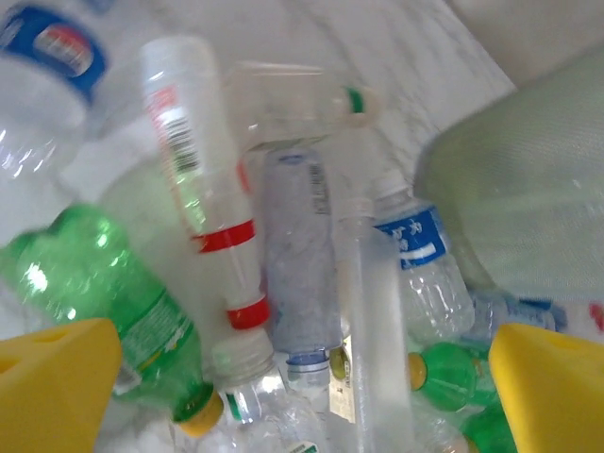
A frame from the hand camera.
- which nearer point (137, 129) vs point (561, 282): point (137, 129)
- depth reading for point (216, 247) (mm): 249
- camera-to-point (399, 221) distance (mm): 329
- farther of point (254, 305) and point (579, 394): point (254, 305)
- distance between point (254, 305) and point (137, 129) (mm): 157
